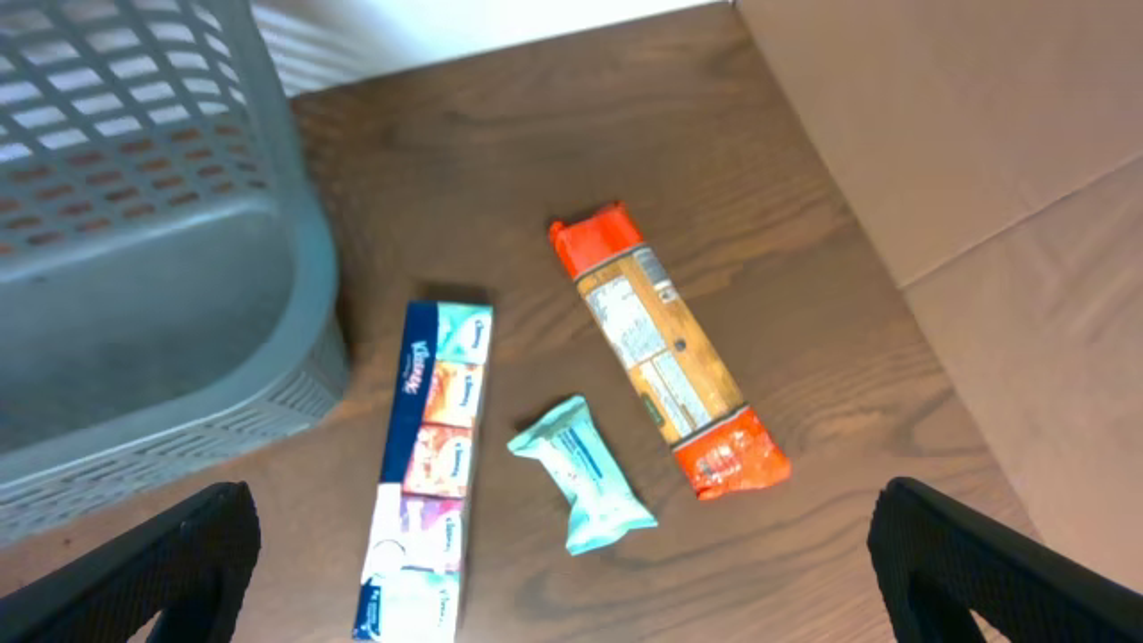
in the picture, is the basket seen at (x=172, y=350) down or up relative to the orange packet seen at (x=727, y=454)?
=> up
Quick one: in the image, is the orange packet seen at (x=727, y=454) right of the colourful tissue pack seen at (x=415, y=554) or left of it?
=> right
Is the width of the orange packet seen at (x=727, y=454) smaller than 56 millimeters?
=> Nope.
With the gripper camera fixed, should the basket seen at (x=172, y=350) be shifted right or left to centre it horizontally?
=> right
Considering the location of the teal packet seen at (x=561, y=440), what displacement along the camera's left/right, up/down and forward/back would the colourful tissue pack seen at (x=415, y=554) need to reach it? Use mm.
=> right 110; up 75; forward 55
